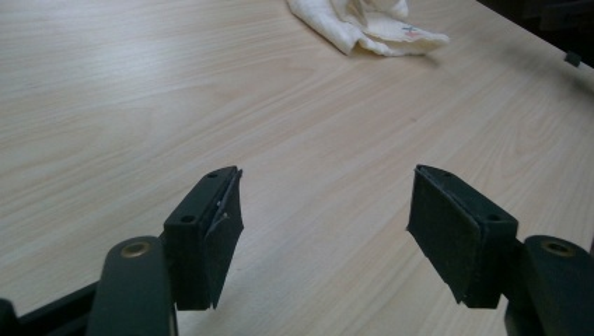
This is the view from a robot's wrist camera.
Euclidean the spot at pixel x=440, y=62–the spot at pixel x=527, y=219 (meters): 0.19
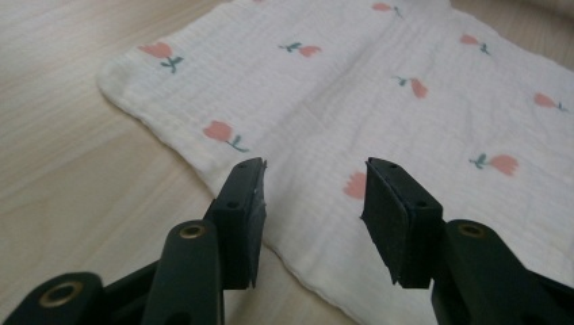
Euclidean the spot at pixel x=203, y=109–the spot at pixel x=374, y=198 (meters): 0.11
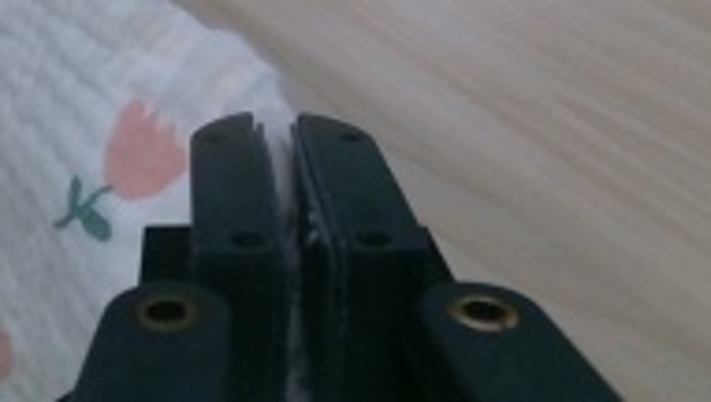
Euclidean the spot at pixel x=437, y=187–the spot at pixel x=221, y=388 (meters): 0.20
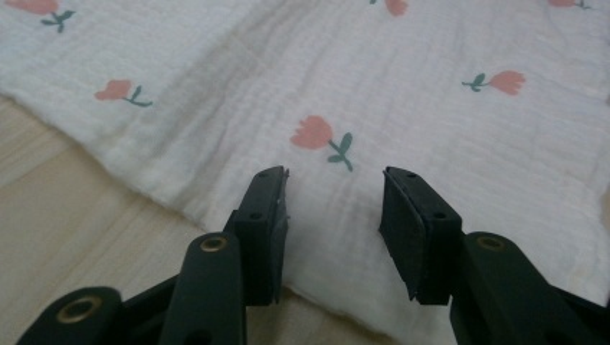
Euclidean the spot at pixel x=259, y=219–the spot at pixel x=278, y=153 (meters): 0.04
